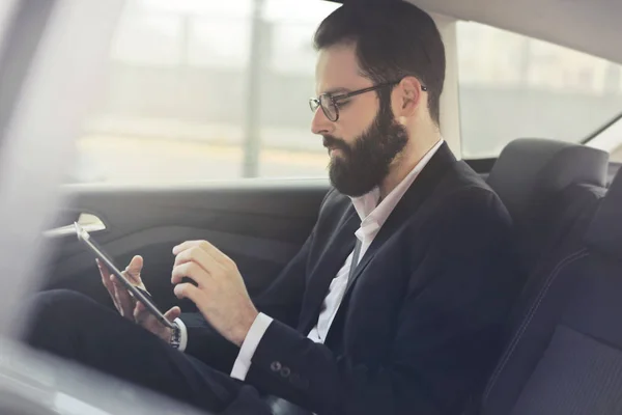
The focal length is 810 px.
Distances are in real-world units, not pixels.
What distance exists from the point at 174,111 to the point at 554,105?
3.58ft

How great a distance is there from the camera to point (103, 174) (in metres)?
1.92

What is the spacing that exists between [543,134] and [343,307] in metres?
1.13

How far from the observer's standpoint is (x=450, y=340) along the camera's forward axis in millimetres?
1322

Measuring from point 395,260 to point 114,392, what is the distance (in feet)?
1.79

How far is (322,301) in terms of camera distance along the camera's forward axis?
65.2 inches

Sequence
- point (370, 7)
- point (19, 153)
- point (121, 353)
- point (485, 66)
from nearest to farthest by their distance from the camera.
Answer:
point (19, 153), point (121, 353), point (370, 7), point (485, 66)

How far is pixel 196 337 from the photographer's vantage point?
1.68 m

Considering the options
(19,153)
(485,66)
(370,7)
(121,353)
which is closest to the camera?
(19,153)

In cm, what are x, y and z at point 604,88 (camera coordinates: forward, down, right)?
(214, -32, 78)

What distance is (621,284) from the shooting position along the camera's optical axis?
4.46 ft

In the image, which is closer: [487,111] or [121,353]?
[121,353]

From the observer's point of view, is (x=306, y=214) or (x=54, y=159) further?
(x=306, y=214)

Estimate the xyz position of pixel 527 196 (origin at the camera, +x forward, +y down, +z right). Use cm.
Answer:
(173, -2, 46)

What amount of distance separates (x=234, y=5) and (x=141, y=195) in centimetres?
56

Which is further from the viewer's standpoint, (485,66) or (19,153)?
(485,66)

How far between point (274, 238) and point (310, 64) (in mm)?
515

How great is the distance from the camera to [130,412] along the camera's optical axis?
3.46 feet

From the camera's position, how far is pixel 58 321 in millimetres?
1266

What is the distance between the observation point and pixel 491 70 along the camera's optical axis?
2178 millimetres

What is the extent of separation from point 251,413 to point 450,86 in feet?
3.65

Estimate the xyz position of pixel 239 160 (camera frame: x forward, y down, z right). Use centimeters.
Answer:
(220, -13, -19)

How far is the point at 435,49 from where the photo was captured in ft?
5.22
